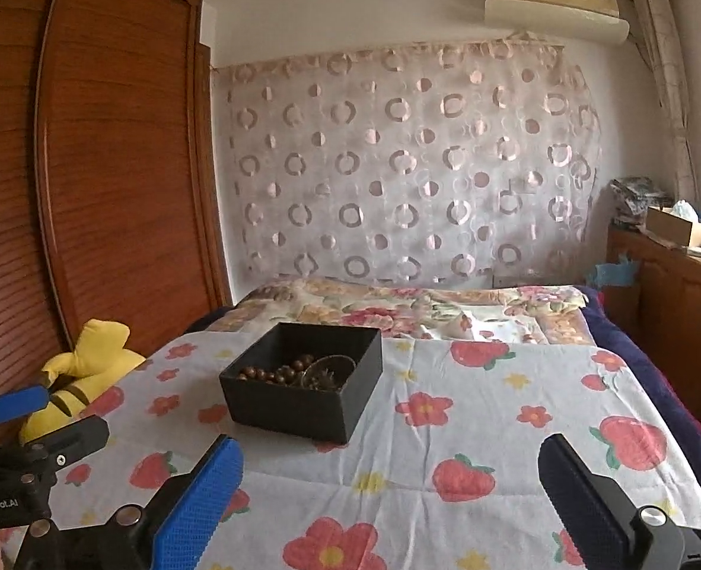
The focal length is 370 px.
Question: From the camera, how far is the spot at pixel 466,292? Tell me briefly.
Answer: The spot at pixel 466,292 sits about 1.43 m away.

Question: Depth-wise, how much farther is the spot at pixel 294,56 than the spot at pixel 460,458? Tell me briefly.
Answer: The gap is 1.70 m.

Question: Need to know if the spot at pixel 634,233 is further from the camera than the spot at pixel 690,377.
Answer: Yes

